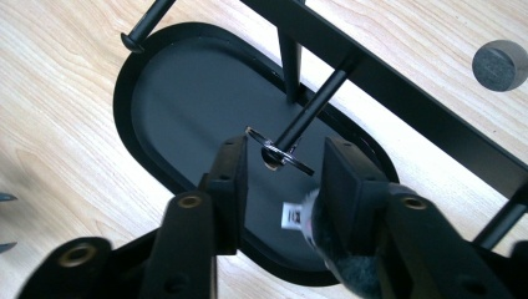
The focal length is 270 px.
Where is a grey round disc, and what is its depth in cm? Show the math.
Location: (501, 66)
Endpoints: (499, 40), (499, 91)
Size in pixels = 91 − 40 = 51 px
Real size ≈ 5.0 cm
Distance from the camera = focal length × real size ÷ size in pixels = 270 × 5.0 ÷ 51 = 26.5 cm
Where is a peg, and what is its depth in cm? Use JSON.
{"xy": [315, 109], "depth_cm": 9.1}
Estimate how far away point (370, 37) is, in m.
0.271
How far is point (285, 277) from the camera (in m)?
0.265
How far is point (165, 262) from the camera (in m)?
0.052
